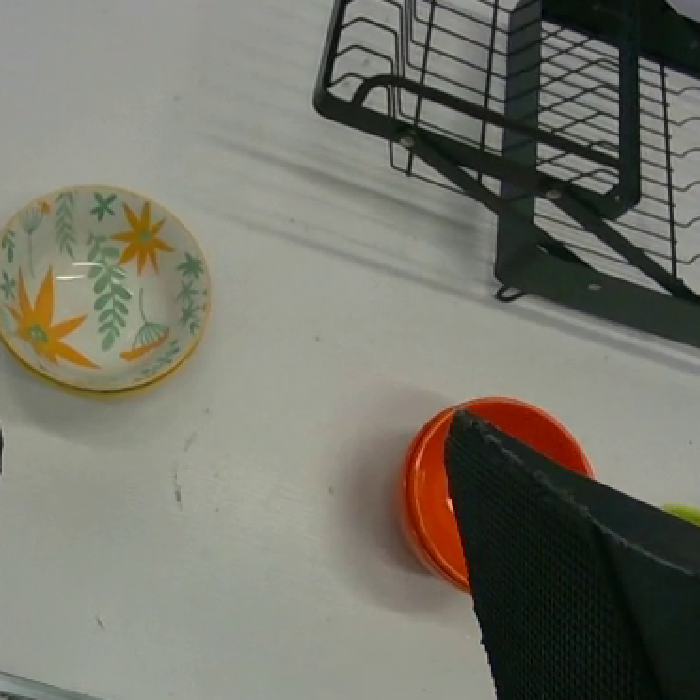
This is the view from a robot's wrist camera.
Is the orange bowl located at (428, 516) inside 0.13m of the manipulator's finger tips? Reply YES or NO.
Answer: NO
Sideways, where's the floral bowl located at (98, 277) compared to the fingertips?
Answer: Left by 8.5cm
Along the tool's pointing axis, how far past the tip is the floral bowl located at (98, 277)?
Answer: 24.5cm
